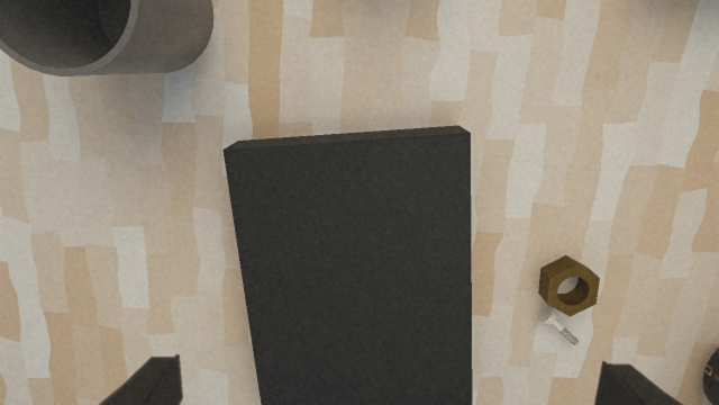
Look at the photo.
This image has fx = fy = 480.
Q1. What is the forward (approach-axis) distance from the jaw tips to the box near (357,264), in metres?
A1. 0.173 m

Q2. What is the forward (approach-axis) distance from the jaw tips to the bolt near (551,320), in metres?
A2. 0.194 m

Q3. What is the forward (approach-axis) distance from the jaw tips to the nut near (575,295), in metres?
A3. 0.198 m

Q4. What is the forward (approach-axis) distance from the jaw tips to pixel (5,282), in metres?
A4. 0.214 m

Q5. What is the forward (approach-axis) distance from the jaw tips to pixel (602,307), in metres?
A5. 0.204 m

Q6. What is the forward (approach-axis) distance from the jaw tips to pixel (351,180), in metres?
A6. 0.172 m

